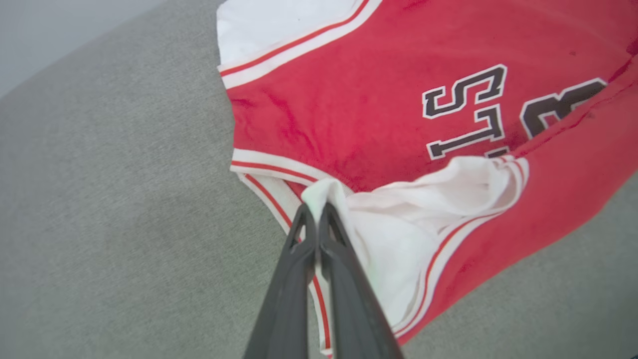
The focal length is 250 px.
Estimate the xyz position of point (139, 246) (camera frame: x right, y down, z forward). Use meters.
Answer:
(-0.159, 0.069, 0.219)

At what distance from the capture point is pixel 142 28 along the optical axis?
265mm

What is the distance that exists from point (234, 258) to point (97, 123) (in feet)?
0.660

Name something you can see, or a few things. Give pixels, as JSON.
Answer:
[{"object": "striped collar", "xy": [264, 167]}]

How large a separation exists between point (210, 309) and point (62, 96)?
0.279 meters

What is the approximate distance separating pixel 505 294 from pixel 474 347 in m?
0.050

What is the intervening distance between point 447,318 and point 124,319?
279mm

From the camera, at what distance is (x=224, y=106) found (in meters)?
0.236

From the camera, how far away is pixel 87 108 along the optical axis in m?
0.251

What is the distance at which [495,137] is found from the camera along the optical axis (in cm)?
18.6

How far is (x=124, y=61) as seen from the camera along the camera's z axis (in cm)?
25.8

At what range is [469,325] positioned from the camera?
192 mm

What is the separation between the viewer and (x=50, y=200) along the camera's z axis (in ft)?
0.773

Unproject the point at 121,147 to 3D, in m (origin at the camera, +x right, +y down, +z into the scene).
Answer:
(-0.191, -0.023, 0.239)

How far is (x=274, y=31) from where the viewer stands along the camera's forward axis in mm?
229
